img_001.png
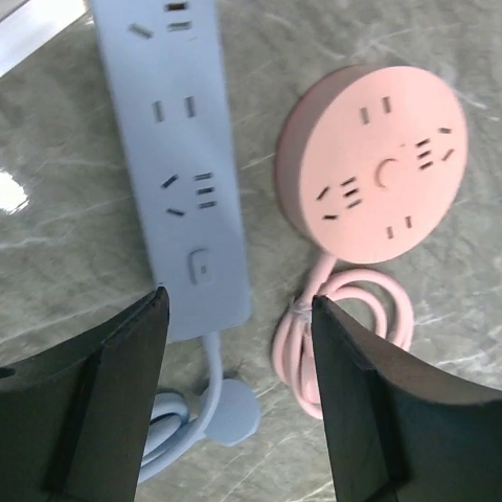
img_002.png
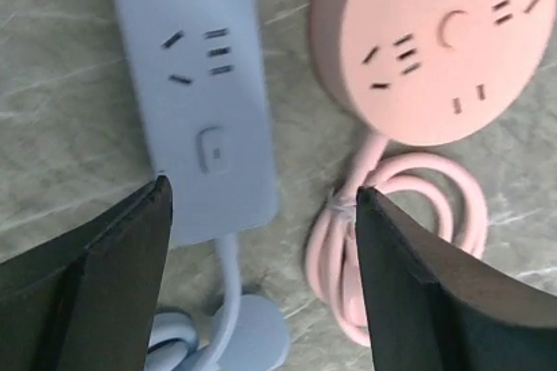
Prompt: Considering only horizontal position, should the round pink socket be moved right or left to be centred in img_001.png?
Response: left

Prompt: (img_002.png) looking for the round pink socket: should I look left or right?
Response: right

